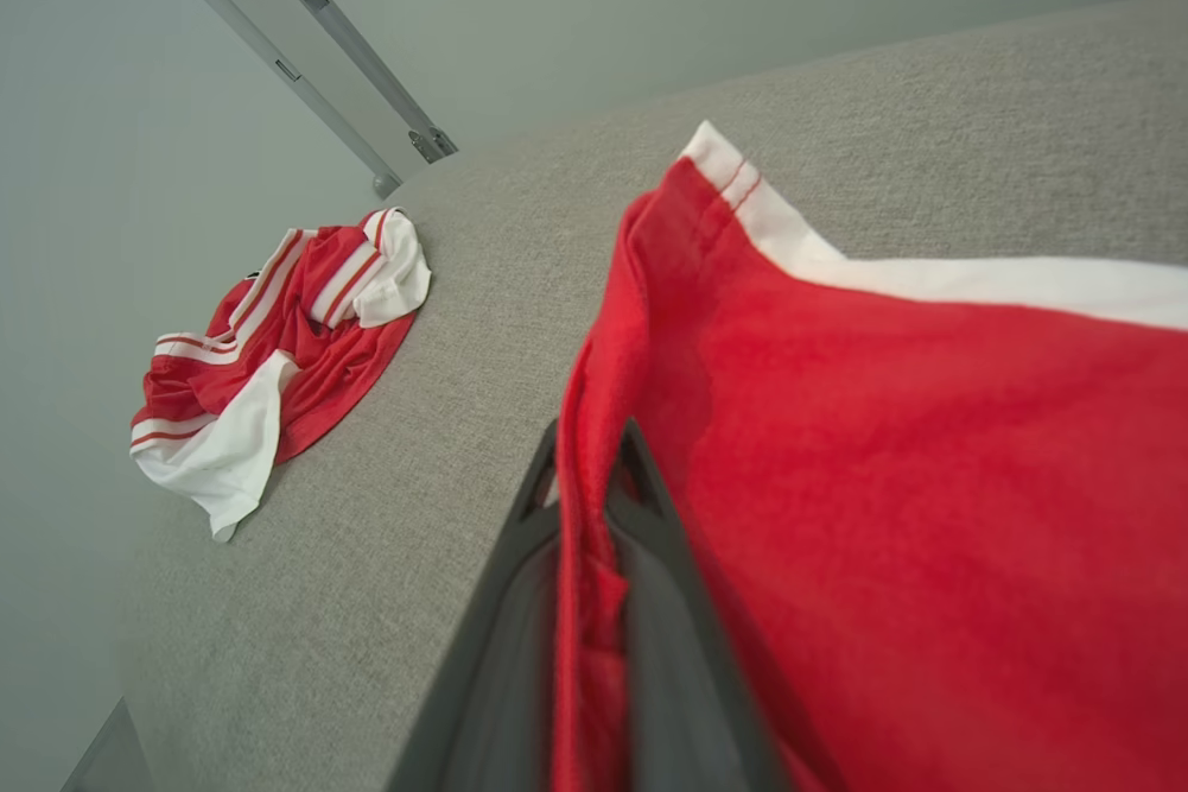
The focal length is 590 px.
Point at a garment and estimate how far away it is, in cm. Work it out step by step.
Location: (256, 384)
Edges: (154, 481), (405, 216)
Apparent size = √((405 - 154)² + (481 - 216)²) = 365 px
True size ≈ 22.0 cm
Depth = focal length × true size / apparent size = 590 × 22.0 / 365 = 35.6 cm
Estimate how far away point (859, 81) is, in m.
0.254
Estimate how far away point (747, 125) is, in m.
0.274
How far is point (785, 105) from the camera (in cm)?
27.0
